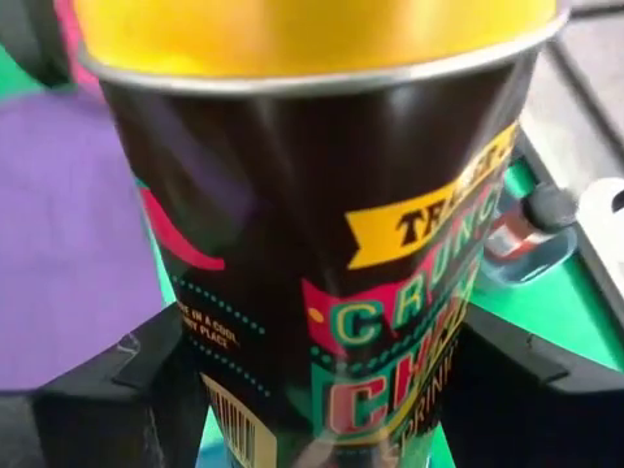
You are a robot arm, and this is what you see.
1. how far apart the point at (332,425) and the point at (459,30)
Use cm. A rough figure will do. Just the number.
6
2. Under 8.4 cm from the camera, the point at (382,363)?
Yes
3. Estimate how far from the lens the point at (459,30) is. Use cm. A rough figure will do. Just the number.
4
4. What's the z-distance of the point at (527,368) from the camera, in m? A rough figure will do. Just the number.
0.07
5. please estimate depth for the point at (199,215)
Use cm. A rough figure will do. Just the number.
5
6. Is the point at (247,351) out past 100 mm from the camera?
No
